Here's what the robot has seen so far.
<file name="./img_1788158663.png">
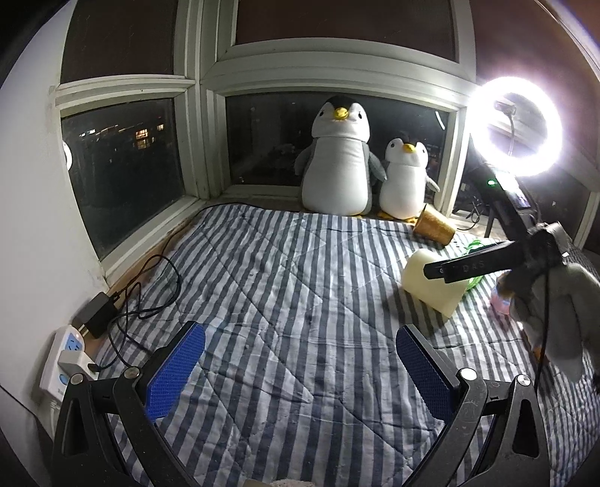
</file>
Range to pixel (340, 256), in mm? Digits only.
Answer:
416
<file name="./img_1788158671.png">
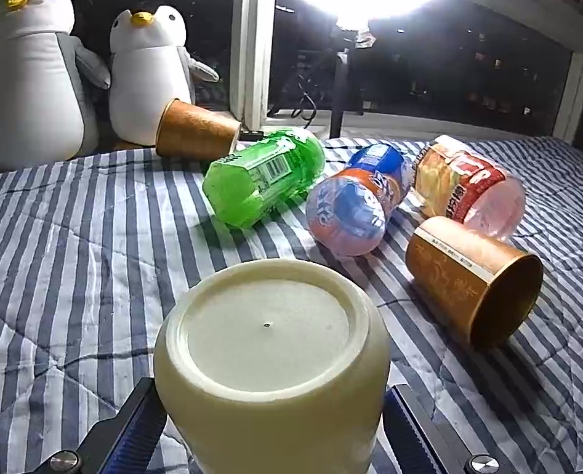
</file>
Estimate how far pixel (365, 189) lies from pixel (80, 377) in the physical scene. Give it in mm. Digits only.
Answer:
233
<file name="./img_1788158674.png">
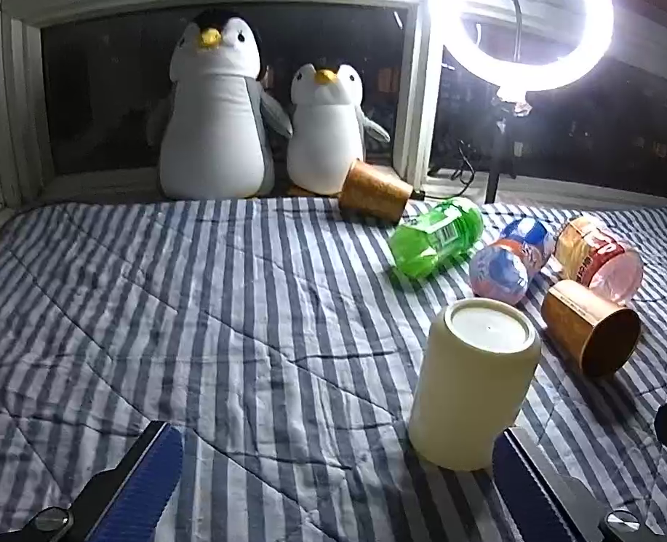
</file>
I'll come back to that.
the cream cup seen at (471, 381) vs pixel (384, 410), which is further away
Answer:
pixel (384, 410)
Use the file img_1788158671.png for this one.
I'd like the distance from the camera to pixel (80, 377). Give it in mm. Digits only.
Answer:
183
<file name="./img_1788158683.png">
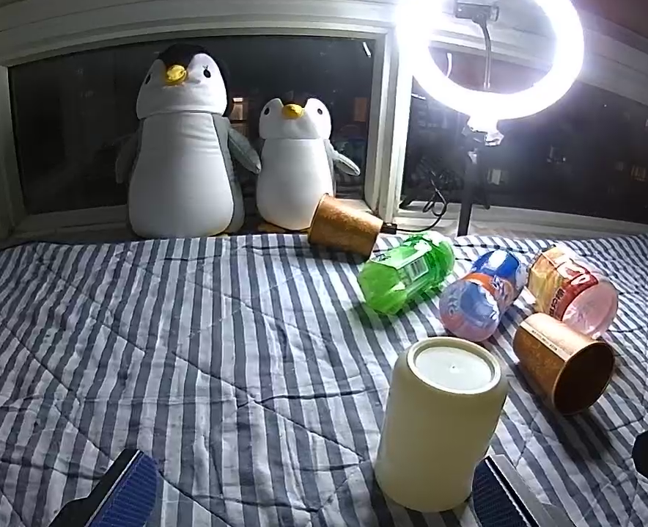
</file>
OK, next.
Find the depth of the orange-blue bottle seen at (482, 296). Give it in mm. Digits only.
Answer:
428
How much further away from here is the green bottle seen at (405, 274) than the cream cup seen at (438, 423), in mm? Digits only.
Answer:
231
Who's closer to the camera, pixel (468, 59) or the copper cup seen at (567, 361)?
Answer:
copper cup seen at (567, 361)
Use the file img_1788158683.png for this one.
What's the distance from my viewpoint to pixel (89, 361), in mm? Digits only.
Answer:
384
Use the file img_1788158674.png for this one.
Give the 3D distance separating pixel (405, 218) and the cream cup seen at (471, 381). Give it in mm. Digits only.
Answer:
412
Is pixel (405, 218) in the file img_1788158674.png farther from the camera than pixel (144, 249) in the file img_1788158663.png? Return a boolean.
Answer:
True
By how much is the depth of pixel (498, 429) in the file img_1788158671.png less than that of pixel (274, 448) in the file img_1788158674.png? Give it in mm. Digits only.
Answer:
109
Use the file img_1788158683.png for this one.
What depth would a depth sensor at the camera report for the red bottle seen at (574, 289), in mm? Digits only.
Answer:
426
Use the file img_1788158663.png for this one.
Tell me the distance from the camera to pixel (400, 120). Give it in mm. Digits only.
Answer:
510
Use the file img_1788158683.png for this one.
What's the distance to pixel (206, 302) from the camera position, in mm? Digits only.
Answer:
496
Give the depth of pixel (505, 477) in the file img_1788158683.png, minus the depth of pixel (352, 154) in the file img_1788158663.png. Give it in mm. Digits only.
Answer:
-376
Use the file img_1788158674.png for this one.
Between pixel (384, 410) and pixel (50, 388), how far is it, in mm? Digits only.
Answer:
273
